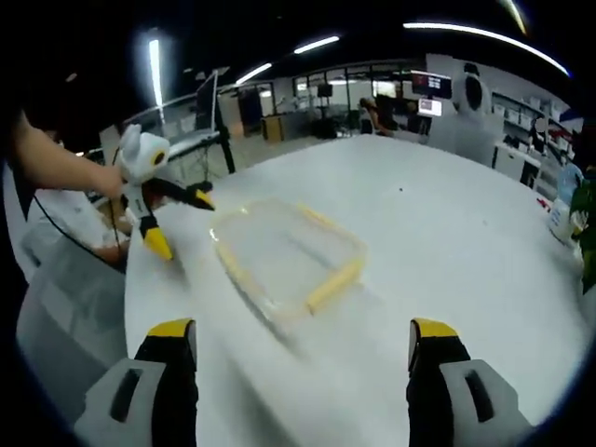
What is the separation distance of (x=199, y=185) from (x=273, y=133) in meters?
4.734

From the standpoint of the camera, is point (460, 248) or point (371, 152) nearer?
point (460, 248)

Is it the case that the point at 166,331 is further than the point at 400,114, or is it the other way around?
the point at 400,114

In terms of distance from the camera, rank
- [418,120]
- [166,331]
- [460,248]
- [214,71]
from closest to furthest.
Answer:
1. [166,331]
2. [460,248]
3. [214,71]
4. [418,120]

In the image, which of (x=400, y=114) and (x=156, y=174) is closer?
(x=156, y=174)

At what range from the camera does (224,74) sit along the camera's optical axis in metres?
3.982

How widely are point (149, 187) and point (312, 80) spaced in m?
6.087

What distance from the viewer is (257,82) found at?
445.7cm

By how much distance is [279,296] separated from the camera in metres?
0.222

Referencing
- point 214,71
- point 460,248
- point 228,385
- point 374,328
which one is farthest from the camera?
point 214,71

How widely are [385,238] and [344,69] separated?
19.742 ft

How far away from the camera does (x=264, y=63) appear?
3.988m

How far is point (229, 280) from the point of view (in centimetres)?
25.0

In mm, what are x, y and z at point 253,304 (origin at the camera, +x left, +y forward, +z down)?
(56, 216, 87)

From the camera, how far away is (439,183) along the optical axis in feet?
1.396

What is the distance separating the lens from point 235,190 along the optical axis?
0.509m

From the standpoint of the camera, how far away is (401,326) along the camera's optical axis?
0.552 ft

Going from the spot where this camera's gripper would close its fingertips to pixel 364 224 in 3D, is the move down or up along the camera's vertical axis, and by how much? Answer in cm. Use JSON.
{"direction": "up", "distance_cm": 6.4}

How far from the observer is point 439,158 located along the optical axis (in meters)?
0.613

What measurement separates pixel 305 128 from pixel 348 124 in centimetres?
125.4

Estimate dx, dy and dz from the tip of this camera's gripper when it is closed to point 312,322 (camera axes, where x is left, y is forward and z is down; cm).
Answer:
(0.0, 6.3, 4.2)

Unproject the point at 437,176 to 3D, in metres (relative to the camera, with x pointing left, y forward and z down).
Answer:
(-0.400, 0.466, -0.158)

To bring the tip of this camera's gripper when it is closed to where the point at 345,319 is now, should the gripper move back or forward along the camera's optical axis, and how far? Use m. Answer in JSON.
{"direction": "forward", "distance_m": 0.060}

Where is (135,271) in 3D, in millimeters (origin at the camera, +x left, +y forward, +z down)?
(324, 277, 81)

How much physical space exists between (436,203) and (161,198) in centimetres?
54.4

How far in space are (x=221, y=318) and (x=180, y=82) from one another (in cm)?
619.6

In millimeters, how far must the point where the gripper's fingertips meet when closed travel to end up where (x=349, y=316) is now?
82
